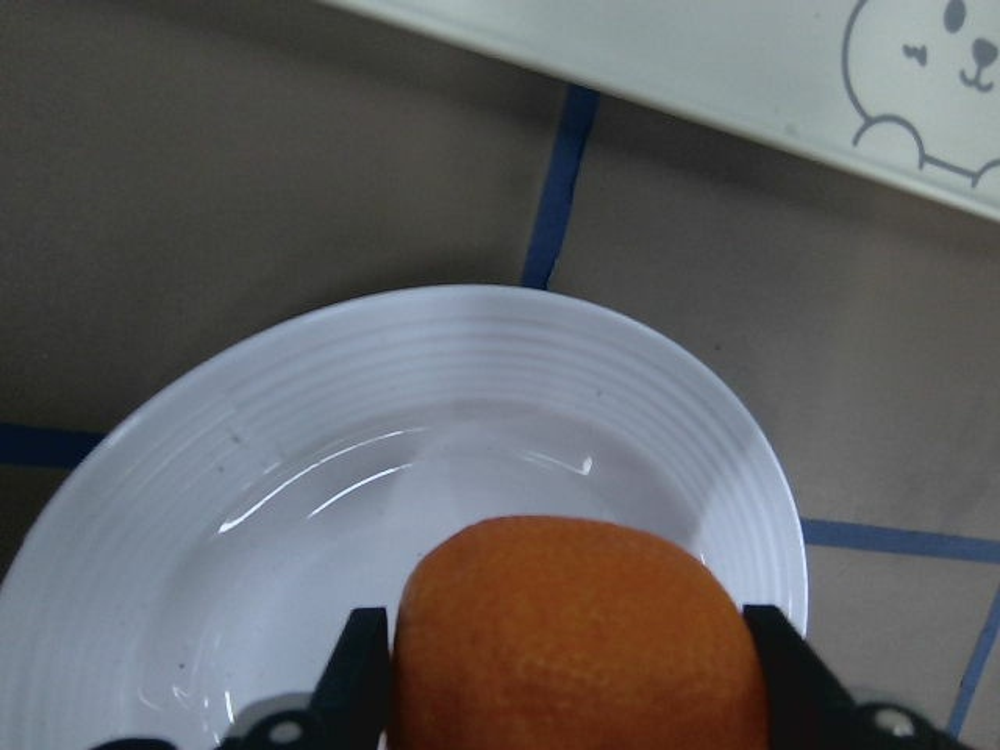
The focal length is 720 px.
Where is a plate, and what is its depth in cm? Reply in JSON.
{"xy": [182, 586], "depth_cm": 17.2}
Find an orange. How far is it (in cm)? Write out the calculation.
Position in the image: (567, 633)
Edge pixels: (397, 632), (749, 632)
Span in the image = 749 - 397 = 352 px
Physical span ~ 6.8 cm
Distance from the camera = focal length * physical span / span in the image = 720 * 6.8 / 352 = 13.9 cm
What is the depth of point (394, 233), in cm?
19.4
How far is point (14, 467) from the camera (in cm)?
17.7
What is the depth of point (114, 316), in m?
0.177
